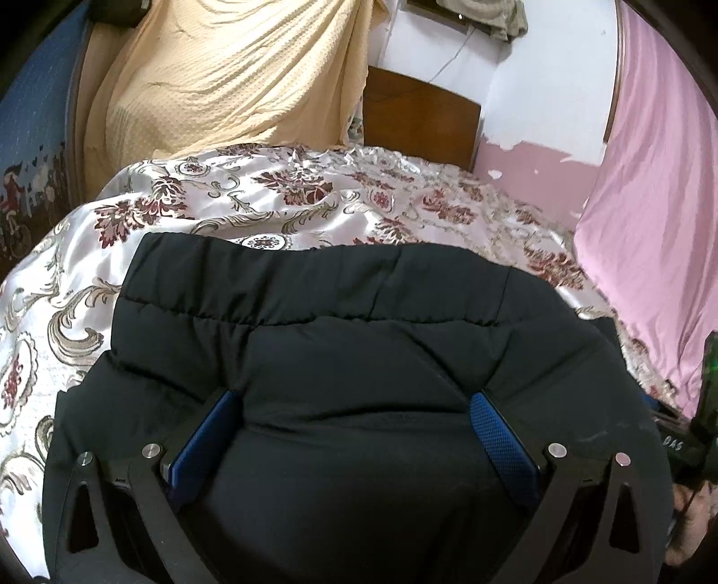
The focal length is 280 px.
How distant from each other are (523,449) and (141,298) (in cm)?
19.3

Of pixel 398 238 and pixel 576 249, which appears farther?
pixel 576 249

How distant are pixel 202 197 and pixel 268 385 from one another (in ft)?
1.139

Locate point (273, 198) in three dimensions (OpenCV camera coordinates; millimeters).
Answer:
(-130, -181, 399)

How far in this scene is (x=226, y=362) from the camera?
0.407ft

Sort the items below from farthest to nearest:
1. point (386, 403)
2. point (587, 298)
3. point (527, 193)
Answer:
point (527, 193)
point (587, 298)
point (386, 403)

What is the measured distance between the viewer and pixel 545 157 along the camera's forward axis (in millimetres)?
890

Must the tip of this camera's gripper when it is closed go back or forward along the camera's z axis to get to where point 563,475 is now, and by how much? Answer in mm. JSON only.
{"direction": "back", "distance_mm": 82}

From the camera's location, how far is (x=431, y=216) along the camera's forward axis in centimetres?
52.8

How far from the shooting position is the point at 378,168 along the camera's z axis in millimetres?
953

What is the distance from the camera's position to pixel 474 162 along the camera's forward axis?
1.400 meters

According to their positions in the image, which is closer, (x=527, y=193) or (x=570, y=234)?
(x=570, y=234)

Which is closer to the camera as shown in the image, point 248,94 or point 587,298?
point 587,298

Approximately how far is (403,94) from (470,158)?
554mm

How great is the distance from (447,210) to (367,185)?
0.635 ft

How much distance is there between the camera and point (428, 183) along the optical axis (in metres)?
0.878

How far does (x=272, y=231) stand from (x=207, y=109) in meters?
0.750

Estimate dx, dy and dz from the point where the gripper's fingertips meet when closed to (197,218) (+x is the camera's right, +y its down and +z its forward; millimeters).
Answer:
(-197, -153, 161)

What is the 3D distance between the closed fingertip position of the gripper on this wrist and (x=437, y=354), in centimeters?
4.4

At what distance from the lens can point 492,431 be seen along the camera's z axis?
0.088 metres

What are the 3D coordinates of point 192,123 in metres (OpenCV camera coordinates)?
(-0.523, -0.609, 0.619)

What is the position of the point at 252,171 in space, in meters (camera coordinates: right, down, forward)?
(-0.202, -0.278, 0.468)

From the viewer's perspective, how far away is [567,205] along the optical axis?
32.23 inches

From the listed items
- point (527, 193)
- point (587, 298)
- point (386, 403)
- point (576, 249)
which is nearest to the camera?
point (386, 403)

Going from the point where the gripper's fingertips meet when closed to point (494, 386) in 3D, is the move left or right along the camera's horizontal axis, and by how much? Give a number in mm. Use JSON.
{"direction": "right", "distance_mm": 73}

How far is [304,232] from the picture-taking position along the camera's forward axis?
1.125 ft

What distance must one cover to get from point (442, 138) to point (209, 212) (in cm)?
142.6
